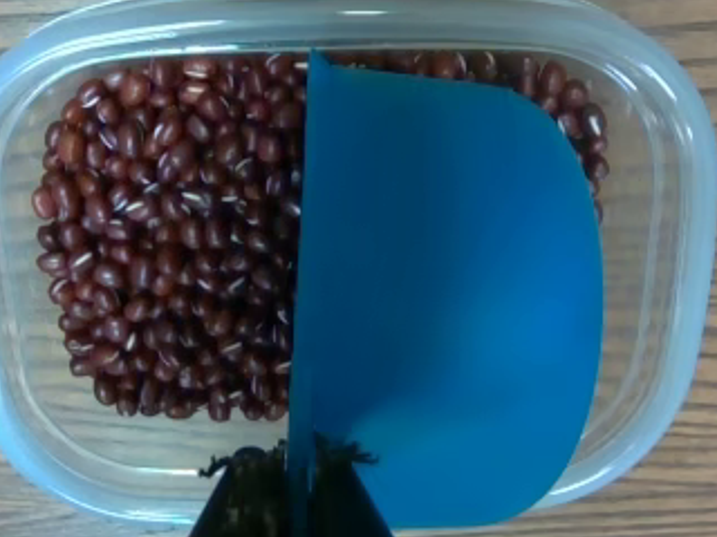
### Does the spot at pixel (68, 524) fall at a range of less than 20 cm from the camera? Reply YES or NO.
NO

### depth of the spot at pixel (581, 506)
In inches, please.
10.6 in

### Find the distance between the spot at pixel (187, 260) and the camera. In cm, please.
16.8 cm

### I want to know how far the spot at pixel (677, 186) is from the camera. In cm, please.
15.4 cm

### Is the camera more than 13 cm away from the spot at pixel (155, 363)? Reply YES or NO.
YES

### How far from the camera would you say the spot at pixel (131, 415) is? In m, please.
0.179 m

